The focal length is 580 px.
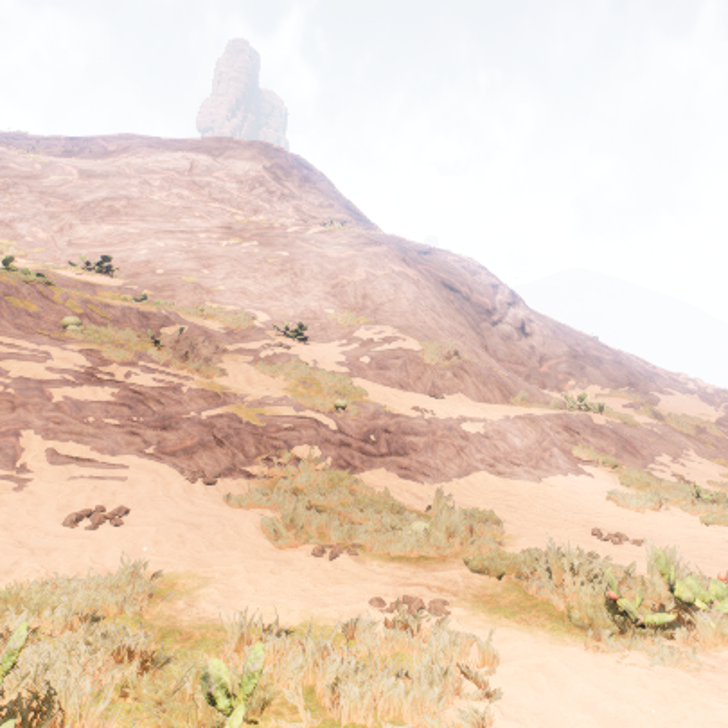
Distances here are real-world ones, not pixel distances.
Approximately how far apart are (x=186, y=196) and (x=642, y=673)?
29.9 m

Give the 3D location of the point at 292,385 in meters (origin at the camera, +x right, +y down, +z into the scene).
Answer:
(-1.34, 0.36, 11.48)

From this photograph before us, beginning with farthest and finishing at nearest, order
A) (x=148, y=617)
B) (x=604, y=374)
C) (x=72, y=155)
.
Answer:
(x=72, y=155), (x=604, y=374), (x=148, y=617)

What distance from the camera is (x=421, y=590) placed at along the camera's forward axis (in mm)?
4691

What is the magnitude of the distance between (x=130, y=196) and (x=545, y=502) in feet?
76.2

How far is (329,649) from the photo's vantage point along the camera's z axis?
132 inches

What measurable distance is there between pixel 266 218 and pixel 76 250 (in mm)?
12784

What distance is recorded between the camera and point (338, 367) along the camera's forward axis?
1367 cm

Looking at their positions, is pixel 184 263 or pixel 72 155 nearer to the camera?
pixel 184 263

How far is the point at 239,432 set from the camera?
9210 mm

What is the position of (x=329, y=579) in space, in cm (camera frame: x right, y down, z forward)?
(-25, 173, 499)

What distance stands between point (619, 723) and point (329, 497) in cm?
536

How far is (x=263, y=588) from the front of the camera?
15.3 ft

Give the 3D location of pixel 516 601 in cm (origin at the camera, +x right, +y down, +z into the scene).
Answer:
(117, 176, 447)

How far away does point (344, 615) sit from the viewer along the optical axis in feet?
13.2

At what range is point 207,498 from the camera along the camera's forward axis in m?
7.34

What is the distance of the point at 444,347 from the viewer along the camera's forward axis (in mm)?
15470

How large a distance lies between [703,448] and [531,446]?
935 cm

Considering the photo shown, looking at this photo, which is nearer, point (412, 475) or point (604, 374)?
point (412, 475)

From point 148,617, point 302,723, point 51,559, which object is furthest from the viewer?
point 51,559

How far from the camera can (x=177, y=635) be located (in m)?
3.70

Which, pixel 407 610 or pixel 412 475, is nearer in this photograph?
pixel 407 610

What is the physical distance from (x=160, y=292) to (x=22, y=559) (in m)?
12.5
